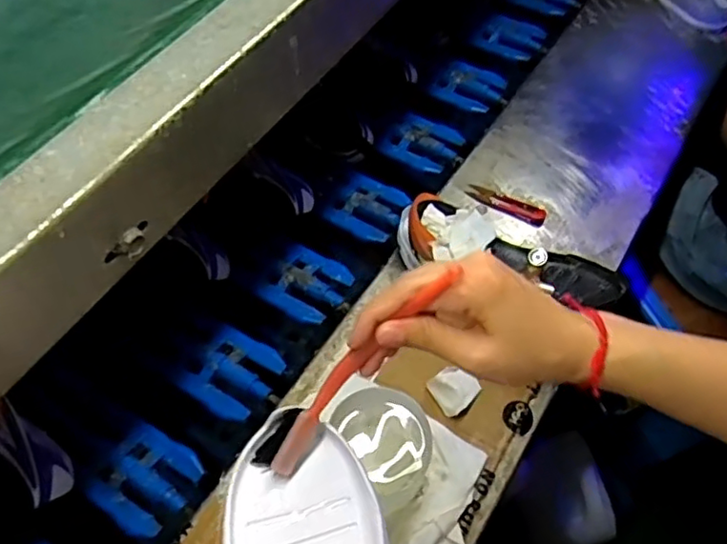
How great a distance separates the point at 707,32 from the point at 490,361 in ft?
2.939

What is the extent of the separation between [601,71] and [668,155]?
17.1 cm

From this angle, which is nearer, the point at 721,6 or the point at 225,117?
the point at 225,117

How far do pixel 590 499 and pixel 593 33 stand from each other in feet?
2.494

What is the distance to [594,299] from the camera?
62.7 centimetres

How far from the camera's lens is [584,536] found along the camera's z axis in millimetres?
1057

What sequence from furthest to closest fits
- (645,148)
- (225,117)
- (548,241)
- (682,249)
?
(682,249)
(645,148)
(548,241)
(225,117)

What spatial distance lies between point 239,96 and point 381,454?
336mm

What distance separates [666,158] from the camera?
85.8 cm

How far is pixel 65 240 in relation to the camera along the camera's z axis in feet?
1.056

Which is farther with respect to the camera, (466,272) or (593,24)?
(593,24)

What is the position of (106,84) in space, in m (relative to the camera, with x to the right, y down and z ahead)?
(-0.143, -0.105, 0.354)

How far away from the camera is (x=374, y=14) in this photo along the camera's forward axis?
49.2 centimetres

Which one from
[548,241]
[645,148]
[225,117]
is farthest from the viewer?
[645,148]

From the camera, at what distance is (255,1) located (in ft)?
1.294

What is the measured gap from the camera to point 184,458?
0.654 meters

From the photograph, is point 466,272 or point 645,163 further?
point 645,163

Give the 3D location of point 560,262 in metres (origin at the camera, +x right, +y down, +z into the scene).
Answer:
(0.212, -0.010, 0.673)

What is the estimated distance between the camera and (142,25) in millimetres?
383

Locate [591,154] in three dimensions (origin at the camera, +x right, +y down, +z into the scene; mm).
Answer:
(310, -160, 854)

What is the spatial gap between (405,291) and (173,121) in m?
0.158

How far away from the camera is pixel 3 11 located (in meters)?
0.384

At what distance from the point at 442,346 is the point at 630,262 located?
75.7 centimetres
